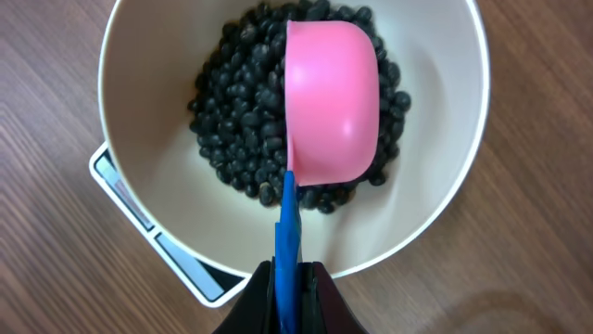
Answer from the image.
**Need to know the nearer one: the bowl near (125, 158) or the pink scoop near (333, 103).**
pink scoop

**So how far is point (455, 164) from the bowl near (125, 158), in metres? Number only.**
0.149

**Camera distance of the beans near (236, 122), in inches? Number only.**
7.1

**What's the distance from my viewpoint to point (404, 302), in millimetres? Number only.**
234

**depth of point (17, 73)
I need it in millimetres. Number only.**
245

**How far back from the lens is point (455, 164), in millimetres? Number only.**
129

